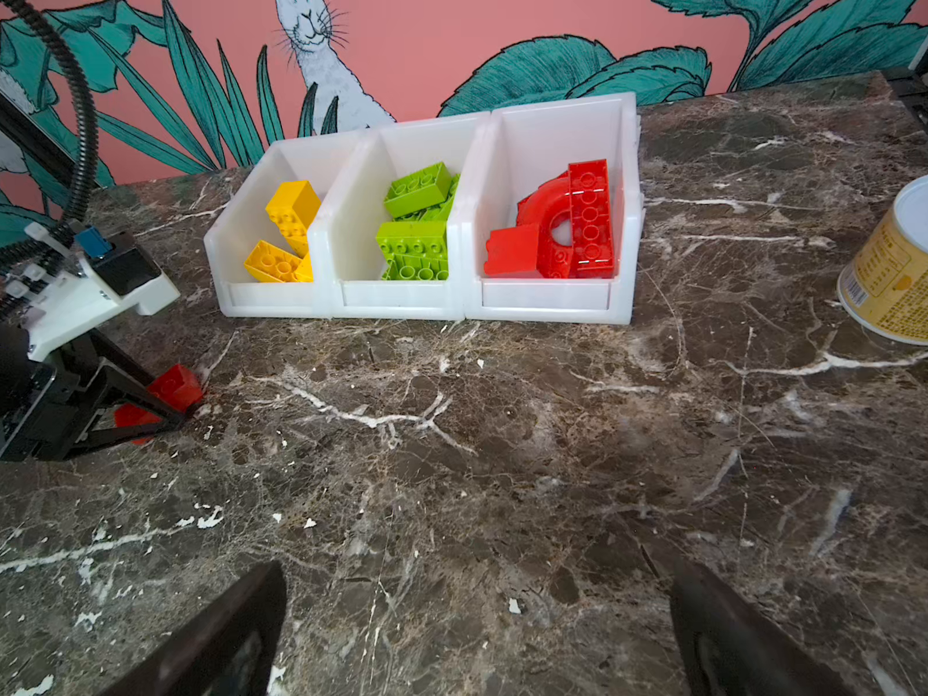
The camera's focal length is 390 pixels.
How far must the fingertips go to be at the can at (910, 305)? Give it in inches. 12.0
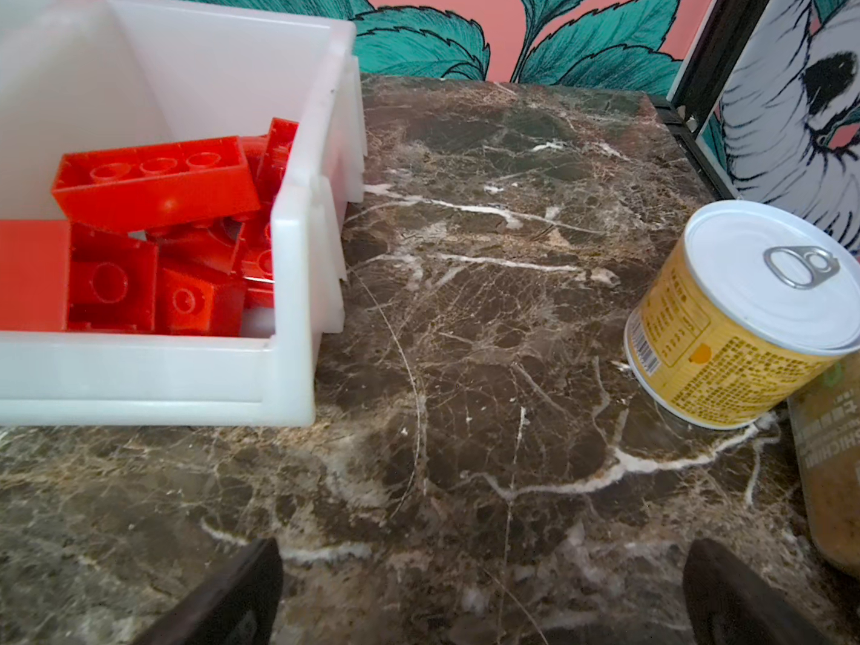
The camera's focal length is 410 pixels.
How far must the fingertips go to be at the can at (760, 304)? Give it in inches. 5.2
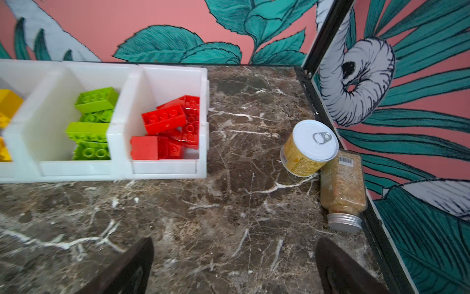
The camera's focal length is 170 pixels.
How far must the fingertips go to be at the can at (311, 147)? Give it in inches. 8.6
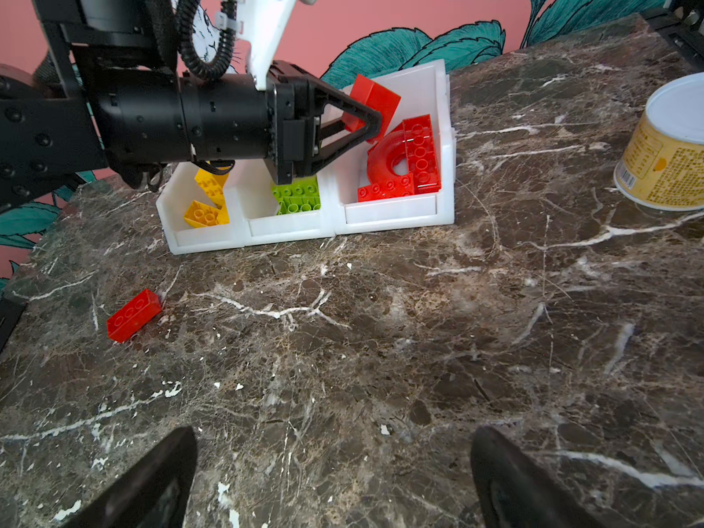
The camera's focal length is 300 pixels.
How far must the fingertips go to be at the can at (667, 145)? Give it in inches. 12.2
